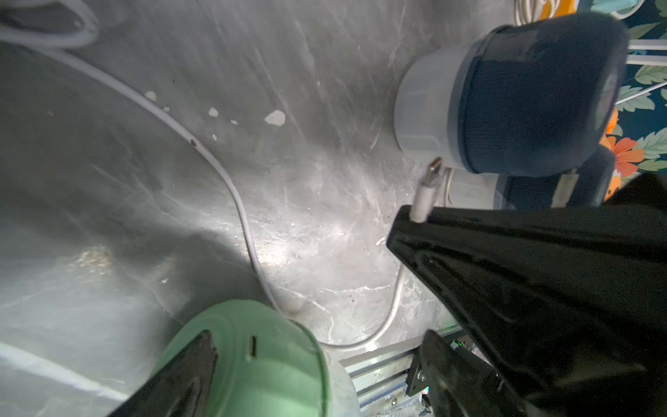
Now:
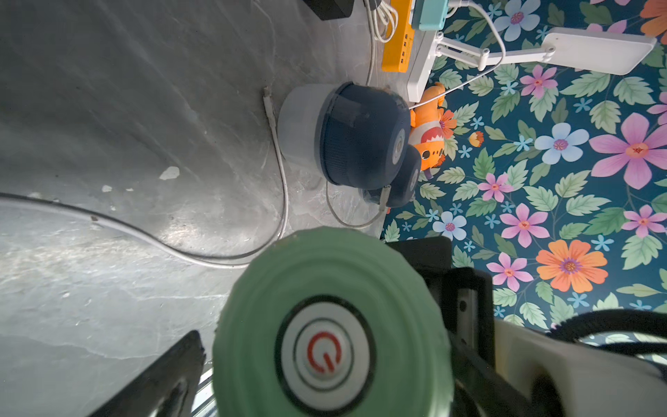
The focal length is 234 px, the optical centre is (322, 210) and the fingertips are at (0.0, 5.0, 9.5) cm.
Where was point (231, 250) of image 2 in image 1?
[322, 240]
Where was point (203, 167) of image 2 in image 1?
[309, 124]
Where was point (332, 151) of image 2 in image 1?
[479, 113]
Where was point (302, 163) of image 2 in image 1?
[425, 144]
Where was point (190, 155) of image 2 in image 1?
[299, 104]
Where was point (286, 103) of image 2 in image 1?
[409, 74]
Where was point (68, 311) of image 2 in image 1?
[151, 239]
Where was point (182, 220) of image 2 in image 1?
[278, 179]
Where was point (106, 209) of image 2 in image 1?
[208, 136]
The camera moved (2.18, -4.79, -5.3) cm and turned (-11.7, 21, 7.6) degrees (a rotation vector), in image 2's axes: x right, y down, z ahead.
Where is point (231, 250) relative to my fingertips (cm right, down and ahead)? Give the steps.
Match in image 1: (322, 240)
Lens distortion: small
Corrected for the turn = (322, 240) rotated by (11.7, -21, -7.6) degrees = (233, 198)
Disparity in y = 198 − 250 = -52 px
Pixels from centre = 198 − 210 = -12 px
Depth = (focal length × move down − pixels from centre × move ahead) ÷ disparity = (234 × (-4.79) − (-12) × (-5.3)) ÷ (-52) = (-1120.86 − 63.6) ÷ (-52) = -1184.46 ÷ (-52) = 22.8 cm
Right of the camera ≈ -8.8 cm
Down from the camera ≈ 3.7 cm
Offset = (right, down, depth) − fingertips = (-8.8, 3.7, 22.8) − (0.0, 5.0, 9.5) = (-8.8, -1.3, 13.3) cm
Between the fingers? no
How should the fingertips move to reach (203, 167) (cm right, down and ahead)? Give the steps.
Match in image 1: (309, 124)
Lens distortion: small
Corrected for the turn = (309, 124) rotated by (11.7, -21, -7.6) degrees = (192, 60)
Disparity in y = 60 − 167 = -107 px
Pixels from centre = 60 − 210 = -150 px
Depth = (focal length × move down − pixels from centre × move ahead) ÷ disparity = (234 × (-4.79) − (-150) × (-5.3)) ÷ (-107) = (-1120.86 − 795) ÷ (-107) = -1915.86 ÷ (-107) = 17.9 cm
Right of the camera ≈ -9.1 cm
Down from the camera ≈ -3.1 cm
Offset = (right, down, depth) − fingertips = (-9.1, -3.1, 17.9) − (0.0, 5.0, 9.5) = (-9.1, -8.1, 8.4) cm
Between the fingers? no
